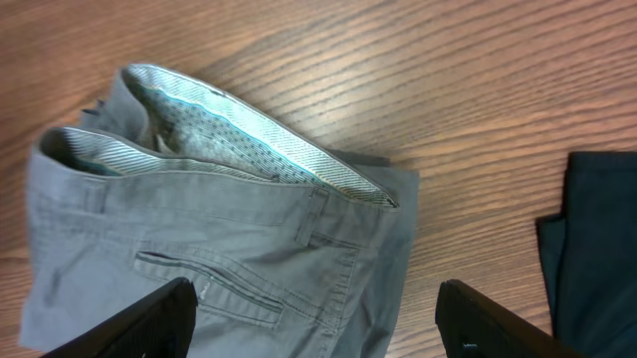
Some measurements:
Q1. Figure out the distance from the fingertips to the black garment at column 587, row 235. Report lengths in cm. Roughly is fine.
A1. 28

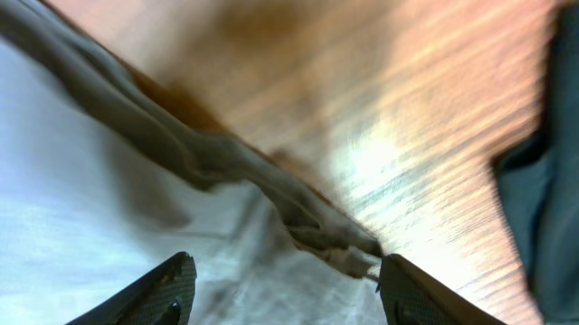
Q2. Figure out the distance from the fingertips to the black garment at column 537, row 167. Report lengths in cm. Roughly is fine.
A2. 11

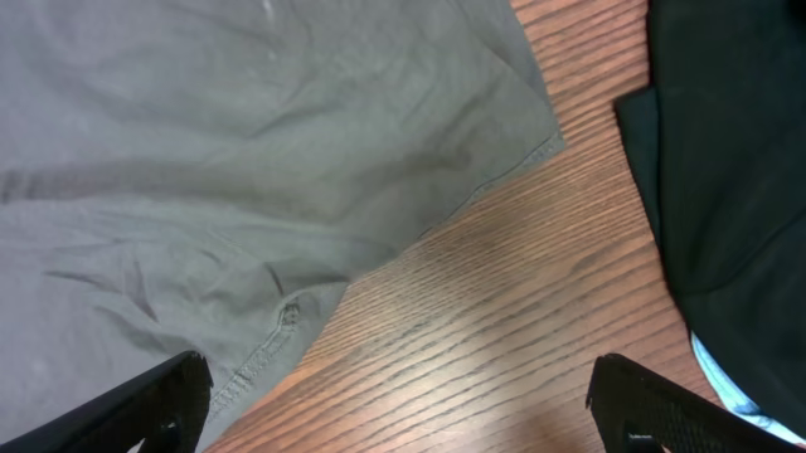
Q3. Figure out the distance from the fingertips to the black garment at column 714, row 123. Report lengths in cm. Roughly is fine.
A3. 22

